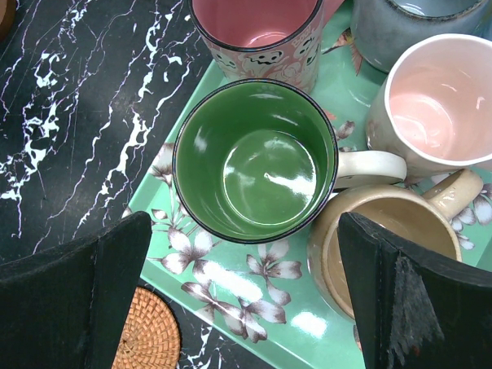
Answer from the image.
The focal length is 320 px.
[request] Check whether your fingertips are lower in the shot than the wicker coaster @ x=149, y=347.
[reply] no
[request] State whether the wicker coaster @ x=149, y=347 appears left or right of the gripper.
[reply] left
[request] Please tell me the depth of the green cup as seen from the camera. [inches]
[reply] 11.5 inches
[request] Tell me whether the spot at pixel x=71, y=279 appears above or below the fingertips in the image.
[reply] below
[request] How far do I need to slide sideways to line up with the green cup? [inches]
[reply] 0.3 inches to the right
